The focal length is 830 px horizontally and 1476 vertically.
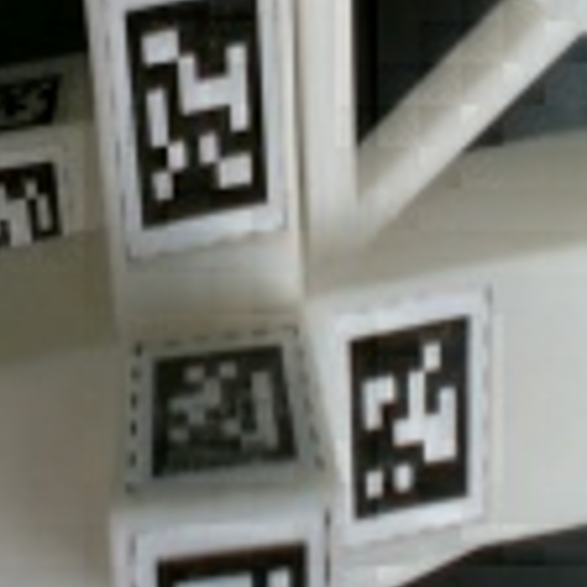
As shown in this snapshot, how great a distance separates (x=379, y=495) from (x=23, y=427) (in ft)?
0.198

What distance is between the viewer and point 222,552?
0.108m

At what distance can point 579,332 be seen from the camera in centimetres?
14.1

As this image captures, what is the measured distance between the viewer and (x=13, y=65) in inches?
8.53

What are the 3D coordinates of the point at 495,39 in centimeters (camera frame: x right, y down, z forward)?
(3.3, -2.3, 13.8)

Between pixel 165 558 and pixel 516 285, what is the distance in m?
0.064

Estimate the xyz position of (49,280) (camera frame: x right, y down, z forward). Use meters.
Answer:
(-0.044, -0.001, 0.145)

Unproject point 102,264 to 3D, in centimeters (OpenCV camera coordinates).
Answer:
(-3.4, -0.3, 14.6)

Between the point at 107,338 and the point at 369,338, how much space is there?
4.3cm

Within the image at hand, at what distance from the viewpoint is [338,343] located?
137 mm

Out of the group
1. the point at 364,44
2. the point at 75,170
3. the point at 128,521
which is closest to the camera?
the point at 128,521

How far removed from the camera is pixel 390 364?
0.455 feet

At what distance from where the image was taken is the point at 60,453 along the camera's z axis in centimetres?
13.4

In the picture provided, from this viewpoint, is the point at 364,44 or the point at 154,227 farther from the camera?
the point at 364,44

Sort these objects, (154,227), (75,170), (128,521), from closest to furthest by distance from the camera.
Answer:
(128,521), (154,227), (75,170)

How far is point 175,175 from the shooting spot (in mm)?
127

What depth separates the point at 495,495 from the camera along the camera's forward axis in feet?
0.479

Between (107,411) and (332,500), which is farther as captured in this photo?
(107,411)

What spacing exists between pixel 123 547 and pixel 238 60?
4.5cm

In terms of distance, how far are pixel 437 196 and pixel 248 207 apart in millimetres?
37

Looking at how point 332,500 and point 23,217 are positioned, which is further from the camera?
point 23,217

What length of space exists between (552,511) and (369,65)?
102 millimetres

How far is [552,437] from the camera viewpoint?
14.5 cm
